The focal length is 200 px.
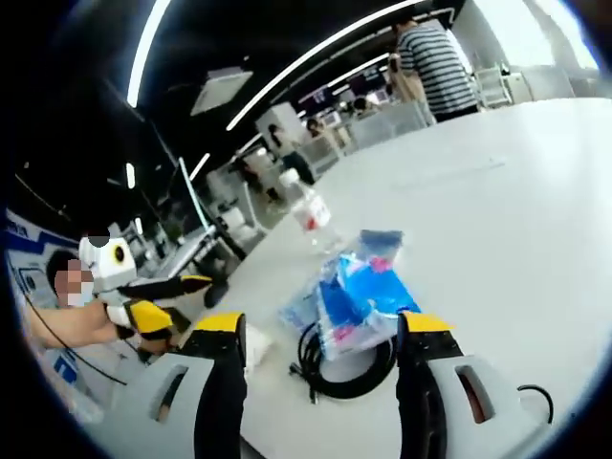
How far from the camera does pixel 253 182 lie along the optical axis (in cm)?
471.8

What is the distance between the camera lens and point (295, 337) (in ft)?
0.849

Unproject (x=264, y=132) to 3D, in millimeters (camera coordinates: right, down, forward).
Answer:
(-1316, -2220, 4533)

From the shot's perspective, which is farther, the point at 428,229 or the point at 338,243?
the point at 338,243

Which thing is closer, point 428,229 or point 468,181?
point 428,229

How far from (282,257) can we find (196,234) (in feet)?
1.066

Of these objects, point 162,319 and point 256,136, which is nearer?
point 162,319

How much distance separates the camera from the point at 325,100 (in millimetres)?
3032

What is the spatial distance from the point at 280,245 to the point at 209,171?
467.3 centimetres

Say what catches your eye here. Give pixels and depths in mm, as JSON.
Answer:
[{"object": "blue packets", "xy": [358, 296], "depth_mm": 216}]

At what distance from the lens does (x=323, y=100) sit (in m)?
3.040

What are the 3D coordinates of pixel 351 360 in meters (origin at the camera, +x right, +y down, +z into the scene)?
(0.038, 0.155, 0.186)

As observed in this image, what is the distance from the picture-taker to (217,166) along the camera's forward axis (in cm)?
444.1

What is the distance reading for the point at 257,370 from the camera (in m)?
0.228

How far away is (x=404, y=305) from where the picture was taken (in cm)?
18.9

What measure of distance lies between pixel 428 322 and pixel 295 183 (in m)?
0.305

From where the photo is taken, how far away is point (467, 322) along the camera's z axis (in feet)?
0.477

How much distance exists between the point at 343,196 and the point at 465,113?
1118mm
